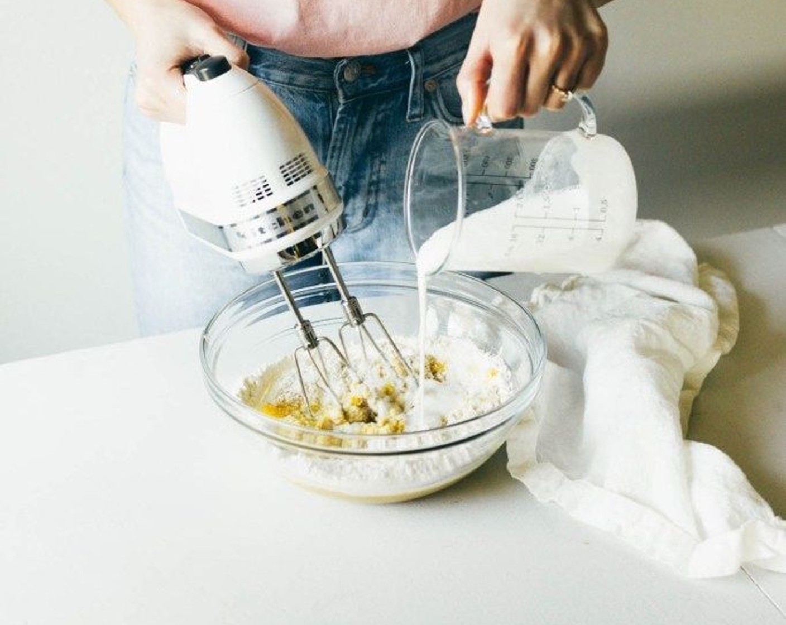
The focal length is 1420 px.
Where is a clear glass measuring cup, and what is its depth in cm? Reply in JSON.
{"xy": [518, 198], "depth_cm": 99.2}
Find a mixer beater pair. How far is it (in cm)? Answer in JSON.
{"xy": [329, 351], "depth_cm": 111.3}
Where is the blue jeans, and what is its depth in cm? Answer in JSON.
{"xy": [344, 140], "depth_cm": 125.5}
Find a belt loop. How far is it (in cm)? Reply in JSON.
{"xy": [415, 85], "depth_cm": 124.2}
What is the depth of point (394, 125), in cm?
126.9
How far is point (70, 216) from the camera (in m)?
1.692
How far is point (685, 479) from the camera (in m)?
0.968
